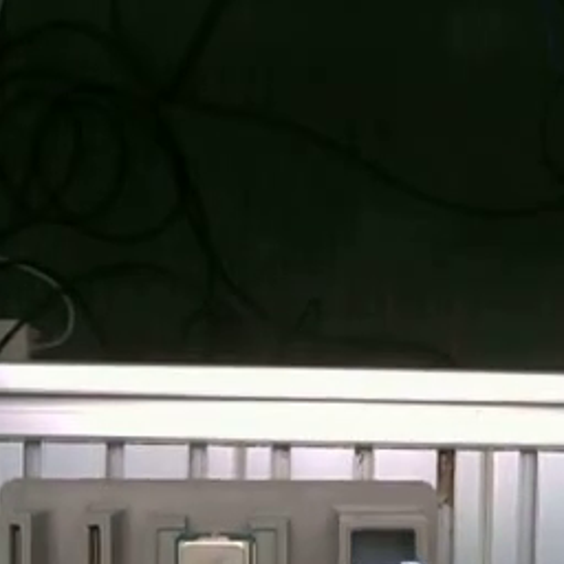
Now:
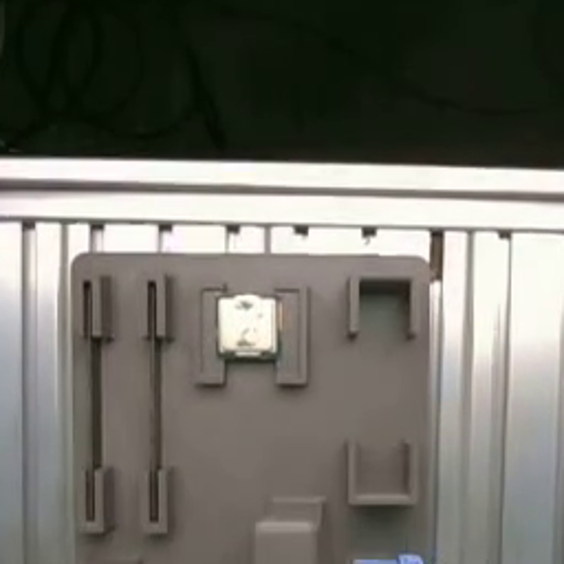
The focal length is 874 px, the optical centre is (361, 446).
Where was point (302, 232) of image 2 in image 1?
[283, 451]
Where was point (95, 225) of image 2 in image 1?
[30, 443]
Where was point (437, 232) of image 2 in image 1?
[446, 450]
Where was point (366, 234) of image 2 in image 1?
[360, 454]
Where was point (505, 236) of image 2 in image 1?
[529, 455]
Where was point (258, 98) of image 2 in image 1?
[247, 199]
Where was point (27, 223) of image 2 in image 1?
out of view
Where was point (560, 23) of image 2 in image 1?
out of view
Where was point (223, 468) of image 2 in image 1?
out of view
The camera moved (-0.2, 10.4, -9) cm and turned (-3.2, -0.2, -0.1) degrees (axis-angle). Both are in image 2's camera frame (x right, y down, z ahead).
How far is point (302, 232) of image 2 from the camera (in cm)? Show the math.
In image 1: (283, 451)
Lens distortion: small
Corrected for the turn = (283, 451) rotated by (3.2, 0.2, 0.1) degrees = (286, 402)
Parallax in y = 402 - 232 = 170 px
Pixels from centre = 402 - 446 = -44 px
Depth = (focal length * move down - pixels from centre * move ahead) / parallax = (874 * 10.4 - (-44) * (-9)) / 170 = (9089.6 - 396) / 170 = 8693.6 / 170 = 51.1 cm
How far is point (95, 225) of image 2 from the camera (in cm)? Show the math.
In image 1: (30, 443)
Lens distortion: small
Corrected for the turn = (30, 443) rotated by (3.2, 0.2, 0.1) degrees = (33, 394)
Parallax in y = 394 - 225 = 169 px
Pixels from centre = 394 - 446 = -52 px
Depth = (focal length * move down - pixels from centre * move ahead) / parallax = (874 * 10.4 - (-52) * (-9)) / 169 = (9089.6 - 468) / 169 = 8621.6 / 169 = 51.0 cm
